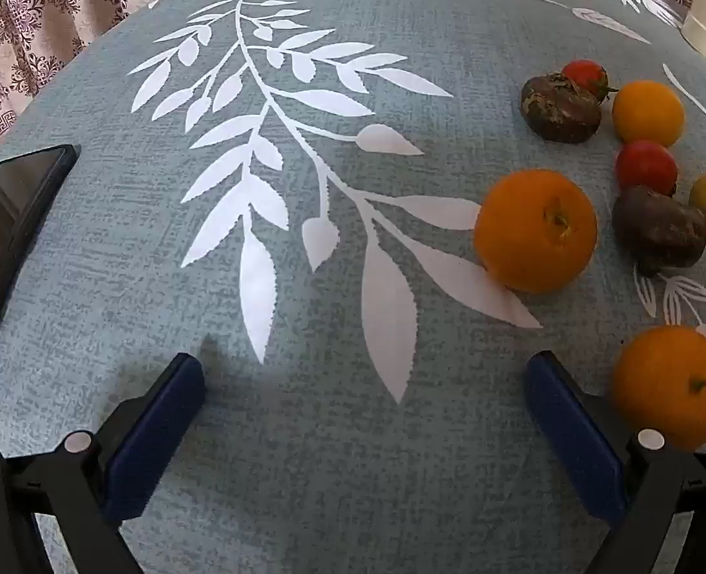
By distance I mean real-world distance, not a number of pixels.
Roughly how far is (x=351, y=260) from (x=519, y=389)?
68mm

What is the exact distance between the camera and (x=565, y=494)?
89mm

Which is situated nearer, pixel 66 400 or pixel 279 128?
pixel 66 400

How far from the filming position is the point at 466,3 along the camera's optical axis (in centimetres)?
23.9

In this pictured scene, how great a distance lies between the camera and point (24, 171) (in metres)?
0.161

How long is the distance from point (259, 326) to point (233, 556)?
0.234 feet

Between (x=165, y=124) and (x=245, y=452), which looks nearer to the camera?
(x=245, y=452)

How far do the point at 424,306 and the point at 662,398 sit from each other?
3.06 inches

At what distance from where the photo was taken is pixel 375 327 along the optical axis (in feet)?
0.394

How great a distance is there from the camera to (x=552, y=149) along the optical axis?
6.16 inches

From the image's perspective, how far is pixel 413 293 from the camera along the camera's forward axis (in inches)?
4.94

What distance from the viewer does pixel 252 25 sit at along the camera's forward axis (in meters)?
0.235

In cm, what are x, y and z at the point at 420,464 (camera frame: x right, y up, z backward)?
(1.8, -4.8, -9.9)

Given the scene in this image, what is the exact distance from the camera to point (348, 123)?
170 millimetres

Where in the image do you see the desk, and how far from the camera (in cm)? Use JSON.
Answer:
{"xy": [302, 469], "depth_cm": 9.9}

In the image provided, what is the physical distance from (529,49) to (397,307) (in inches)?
7.86

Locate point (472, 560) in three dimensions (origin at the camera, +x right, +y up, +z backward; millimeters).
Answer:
(30, -73, -83)

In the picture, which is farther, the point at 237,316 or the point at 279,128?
the point at 279,128
